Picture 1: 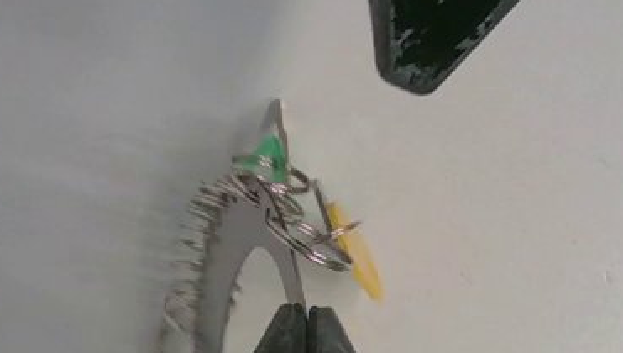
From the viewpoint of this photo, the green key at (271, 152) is 248 millimeters away.
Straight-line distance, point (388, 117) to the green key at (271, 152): 41 millimeters.
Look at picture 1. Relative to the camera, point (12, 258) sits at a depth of 258 millimeters.
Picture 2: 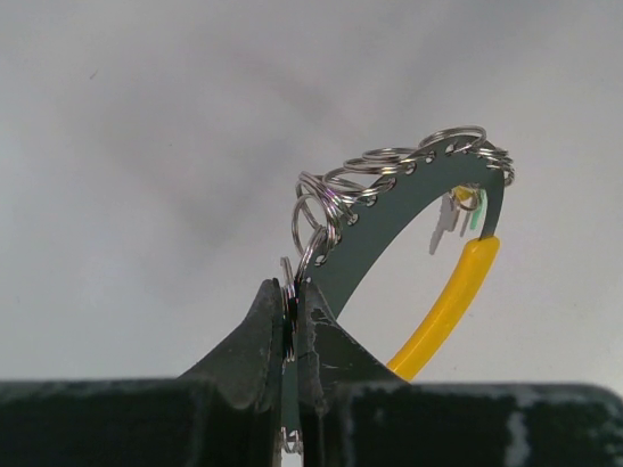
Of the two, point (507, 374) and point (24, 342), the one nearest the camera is point (507, 374).
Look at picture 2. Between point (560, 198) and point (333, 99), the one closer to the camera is point (560, 198).
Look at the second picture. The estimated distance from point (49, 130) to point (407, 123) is 335 millimeters.
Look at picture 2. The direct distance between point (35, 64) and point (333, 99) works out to 311 millimeters.
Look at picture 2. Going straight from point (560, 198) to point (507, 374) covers 121 millimeters.
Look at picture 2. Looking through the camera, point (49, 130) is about 460 millimeters away.
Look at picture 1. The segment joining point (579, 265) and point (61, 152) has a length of 182 millimeters.
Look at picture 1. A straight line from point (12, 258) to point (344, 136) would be 126 millimeters long.
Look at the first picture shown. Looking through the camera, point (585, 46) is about 239 millimeters away.
